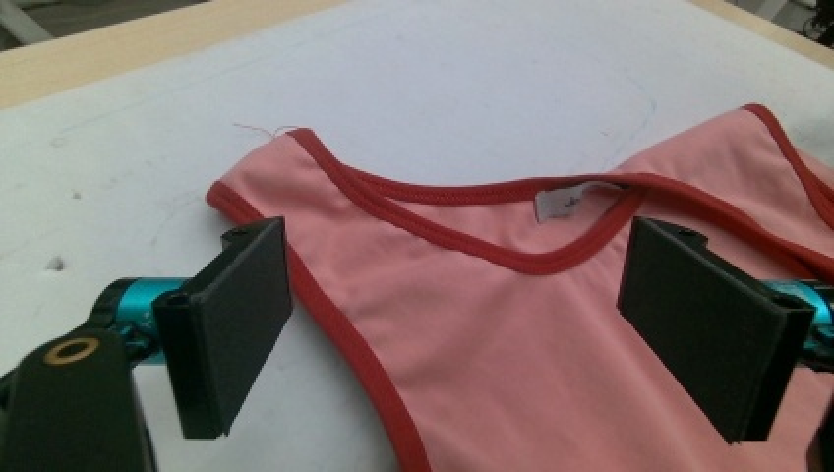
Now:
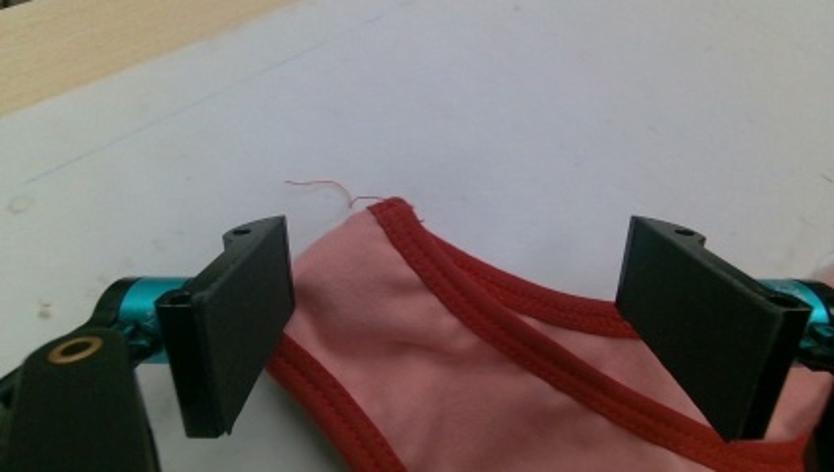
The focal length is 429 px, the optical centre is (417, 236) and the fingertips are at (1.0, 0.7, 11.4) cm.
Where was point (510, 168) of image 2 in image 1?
[386, 125]
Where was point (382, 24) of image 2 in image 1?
[305, 47]
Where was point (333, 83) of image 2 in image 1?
[269, 79]
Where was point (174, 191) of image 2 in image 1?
[159, 136]
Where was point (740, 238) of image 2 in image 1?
[538, 164]
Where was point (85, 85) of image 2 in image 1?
[99, 80]
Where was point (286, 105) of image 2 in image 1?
[236, 90]
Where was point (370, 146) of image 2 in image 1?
[292, 111]
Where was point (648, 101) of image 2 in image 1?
[487, 90]
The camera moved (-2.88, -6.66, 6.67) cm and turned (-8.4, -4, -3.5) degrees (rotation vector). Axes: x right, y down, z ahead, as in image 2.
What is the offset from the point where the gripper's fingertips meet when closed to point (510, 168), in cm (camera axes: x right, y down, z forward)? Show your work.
Same point in image 1: (386, 125)
Lens distortion: small
Corrected for the turn = (386, 125) rotated by (8.4, 4, 3.5) degrees = (424, 54)
Shift in y = 54 − 168 = -114 px
Pixels from centre = 54 − 236 = -182 px
Depth = (focal length × move down − pixels from centre × move ahead) / shift = (429 × (-6.66) − (-182) × 6.67) / (-114) = (-2857.14 − (-1213.94)) / (-114) = -1643.2 / (-114) = 14.4 cm
Right of the camera = (x − centre x) × depth / focal length = (510 − 417) × 14.4 / 429 = 3.1 cm
Down from the camera = (y − centre y) × depth / focal length = (168 − 236) × 14.4 / 429 = -2.3 cm
From the fingertips = (right, down, depth) − fingertips = (3.1, -2.3, 14.4) − (1.0, 0.7, 11.4) = (2.1, -3.0, 3.0) cm
Between the fingers? no
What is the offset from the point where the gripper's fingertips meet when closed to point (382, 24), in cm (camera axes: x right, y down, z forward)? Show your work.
Same point in image 1: (305, 47)
Lens distortion: small
Corrected for the turn = (305, 47) rotated by (8.4, 4, 3.5) degrees = (343, -36)
Shift in y = -36 − 24 = -60 px
Pixels from centre = -36 − 236 = -272 px
Depth = (focal length × move down − pixels from centre × move ahead) / shift = (429 × (-6.66) − (-272) × 6.67) / (-60) = (-2857.14 − (-1814.24)) / (-60) = -1042.9 / (-60) = 17.4 cm
Right of the camera = (x − centre x) × depth / focal length = (382 − 417) × 17.4 / 429 = -1.4 cm
Down from the camera = (y − centre y) × depth / focal length = (24 − 236) × 17.4 / 429 = -8.6 cm
From the fingertips = (right, down, depth) − fingertips = (-1.4, -8.6, 17.4) − (1.0, 0.7, 11.4) = (-2.4, -9.3, 6.0) cm
Between the fingers? no
